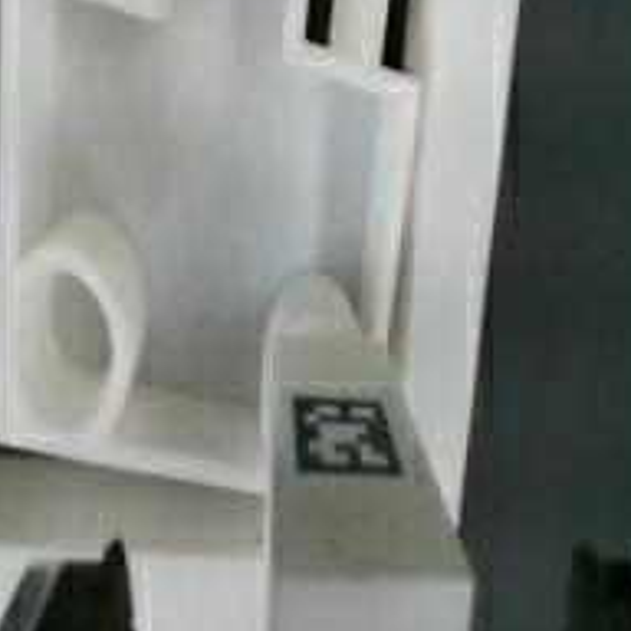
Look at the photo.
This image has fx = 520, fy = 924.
Prompt: Which one is less deep in the scene, the point at (409, 494) or the point at (119, 188)?
(A) the point at (409, 494) (B) the point at (119, 188)
Response: A

Prompt: how far apart the point at (392, 64) and the point at (409, 494)
(A) 8.6 centimeters (B) 17.3 centimeters
Response: A

Prompt: Tell me which of the point at (363, 583) and the point at (310, 156) is more distant from the lens.
(A) the point at (310, 156) (B) the point at (363, 583)
Response: A

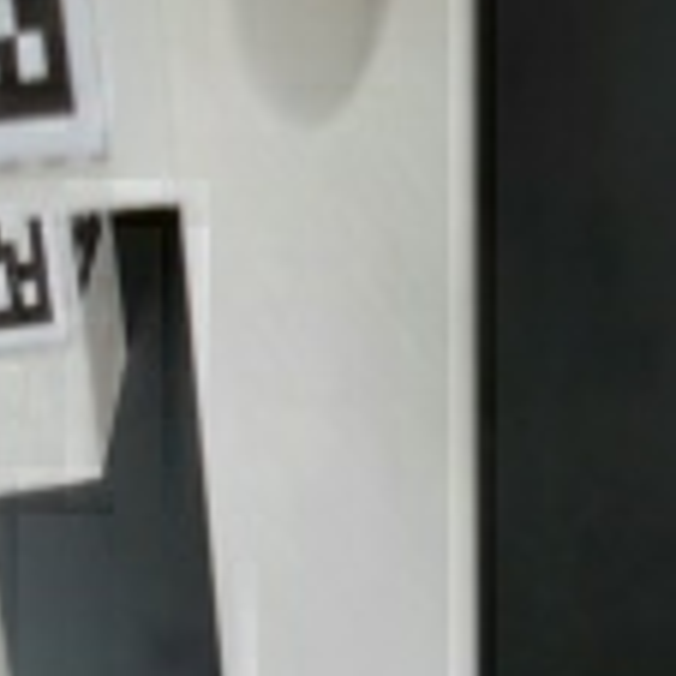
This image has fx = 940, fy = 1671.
Prompt: how far apart the point at (517, 62) and the point at (314, 56)
(A) 12.5 centimeters (B) 22.6 centimeters
Response: A

Prompt: Tell me which of the point at (26, 146) and the point at (499, 655) is more distant from the lens.
(A) the point at (499, 655) (B) the point at (26, 146)
Response: A

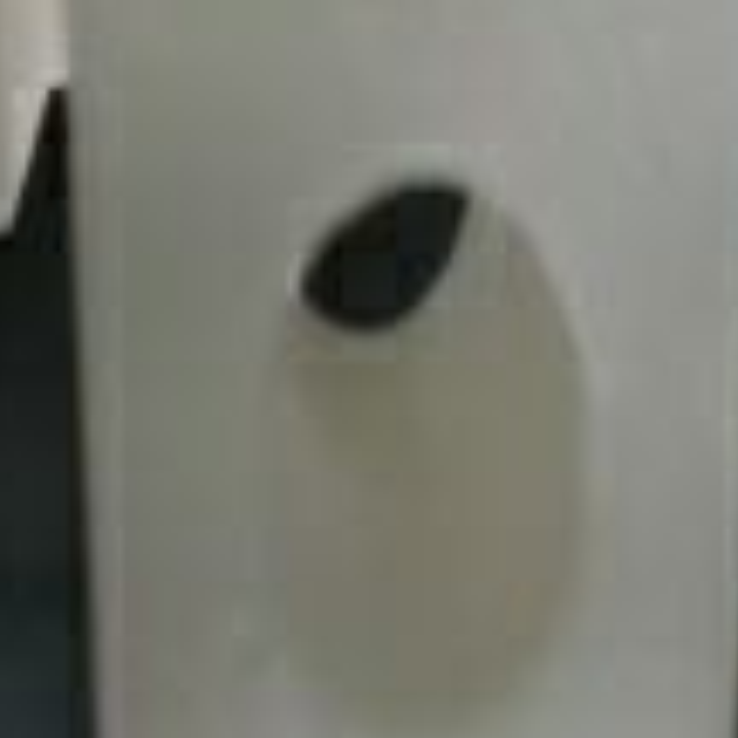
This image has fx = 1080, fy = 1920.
Prompt: how far apart the point at (44, 399) and the point at (10, 468)
Response: 1.1 centimeters

